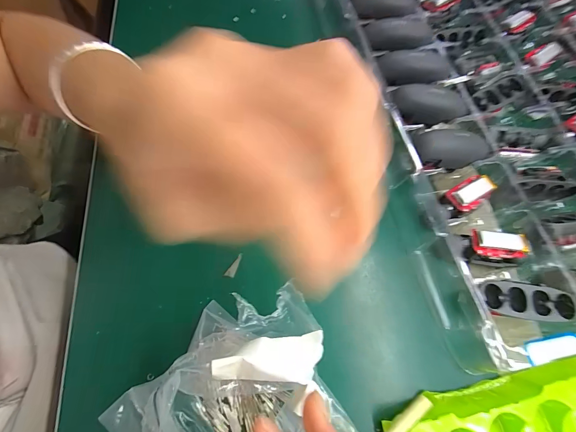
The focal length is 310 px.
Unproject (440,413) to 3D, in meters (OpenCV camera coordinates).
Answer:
(0.089, 0.116, 0.179)

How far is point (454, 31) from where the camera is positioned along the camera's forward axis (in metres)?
0.307

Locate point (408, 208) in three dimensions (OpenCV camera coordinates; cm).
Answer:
(10.0, -0.7, 25.4)

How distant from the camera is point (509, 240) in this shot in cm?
22.1

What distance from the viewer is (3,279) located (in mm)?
299

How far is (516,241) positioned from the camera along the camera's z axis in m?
0.221

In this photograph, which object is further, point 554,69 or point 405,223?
point 554,69

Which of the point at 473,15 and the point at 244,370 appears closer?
the point at 244,370

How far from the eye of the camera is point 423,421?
0.177 m

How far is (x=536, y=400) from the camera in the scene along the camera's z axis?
0.602 ft

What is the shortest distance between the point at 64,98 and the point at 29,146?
79.8 cm

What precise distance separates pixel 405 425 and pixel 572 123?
30.0 centimetres

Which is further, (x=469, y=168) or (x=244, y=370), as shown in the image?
(x=469, y=168)

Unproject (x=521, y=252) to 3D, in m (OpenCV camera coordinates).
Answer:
(0.168, 0.026, 0.220)

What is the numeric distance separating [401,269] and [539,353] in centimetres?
9.5

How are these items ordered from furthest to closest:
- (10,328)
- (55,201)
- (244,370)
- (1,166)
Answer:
(55,201) → (1,166) → (10,328) → (244,370)

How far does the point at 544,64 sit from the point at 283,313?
344 mm

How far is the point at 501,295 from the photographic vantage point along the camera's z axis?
0.210 m

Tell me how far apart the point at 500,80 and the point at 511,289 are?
198mm

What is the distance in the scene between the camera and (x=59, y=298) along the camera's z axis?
0.325 metres

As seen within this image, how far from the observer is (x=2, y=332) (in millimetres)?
260

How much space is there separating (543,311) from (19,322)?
42.6 cm

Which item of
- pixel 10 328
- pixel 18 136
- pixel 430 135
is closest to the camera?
pixel 430 135
